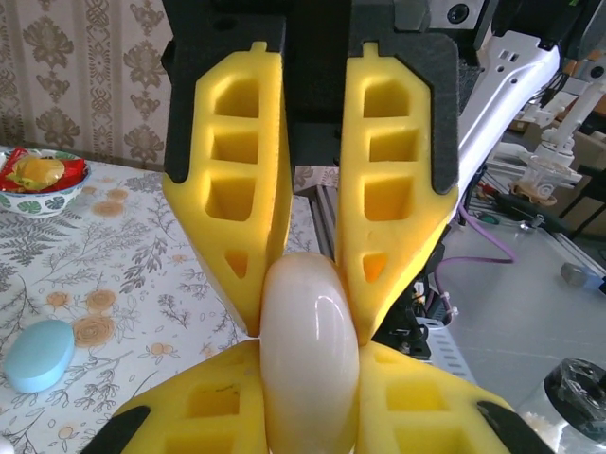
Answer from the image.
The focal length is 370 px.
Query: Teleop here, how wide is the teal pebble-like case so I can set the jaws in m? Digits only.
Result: 0.046
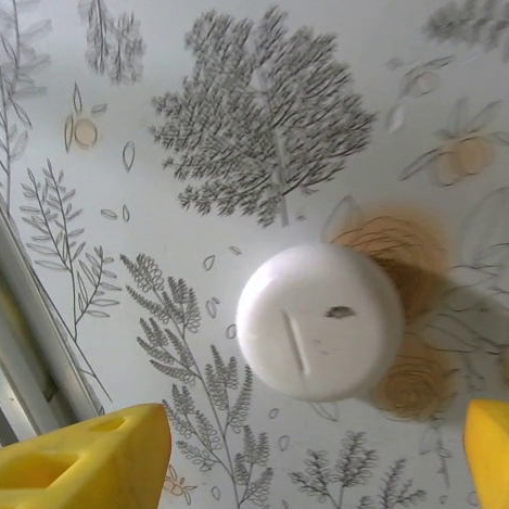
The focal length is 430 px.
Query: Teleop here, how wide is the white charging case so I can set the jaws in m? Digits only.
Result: 0.049
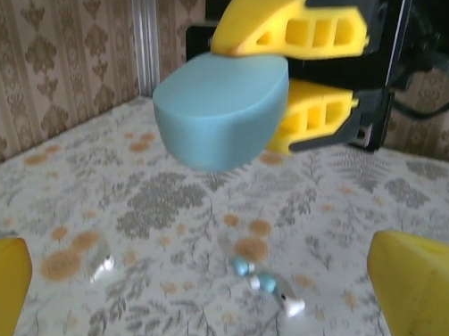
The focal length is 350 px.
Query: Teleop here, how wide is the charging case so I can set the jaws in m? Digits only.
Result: 0.043
